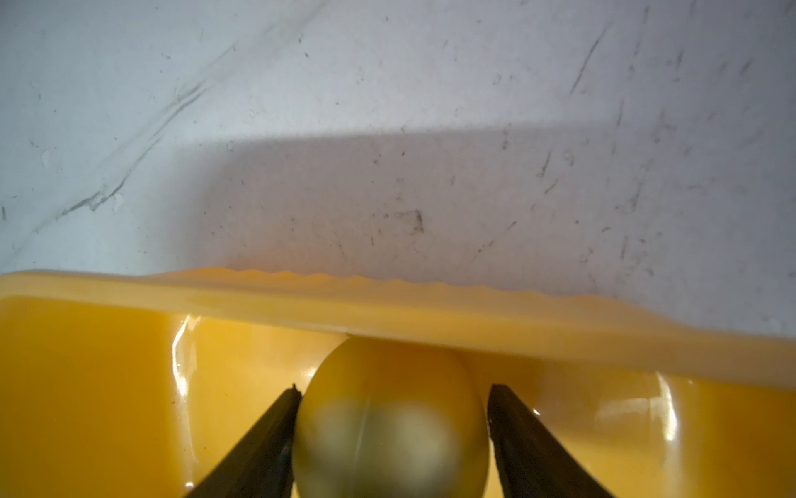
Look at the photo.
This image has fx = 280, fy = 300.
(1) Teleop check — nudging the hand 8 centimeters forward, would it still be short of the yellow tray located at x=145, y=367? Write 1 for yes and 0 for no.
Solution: 0
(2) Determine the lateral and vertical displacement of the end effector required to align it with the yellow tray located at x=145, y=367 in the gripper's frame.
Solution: Move 12.1 centimeters left and 2.2 centimeters down.
